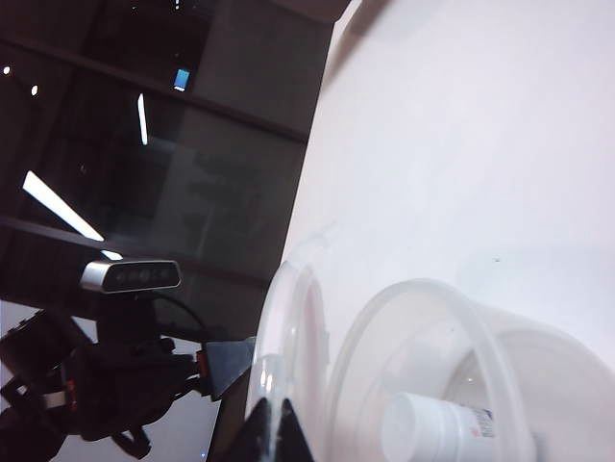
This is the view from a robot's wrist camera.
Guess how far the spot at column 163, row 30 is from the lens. 288.5 cm.
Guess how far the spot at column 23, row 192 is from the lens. 254.8 cm.
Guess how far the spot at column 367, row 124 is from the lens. 57.1 cm.
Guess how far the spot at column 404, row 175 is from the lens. 42.5 cm.
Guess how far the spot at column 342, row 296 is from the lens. 49.6 cm.
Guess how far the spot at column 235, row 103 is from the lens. 289.5 cm.
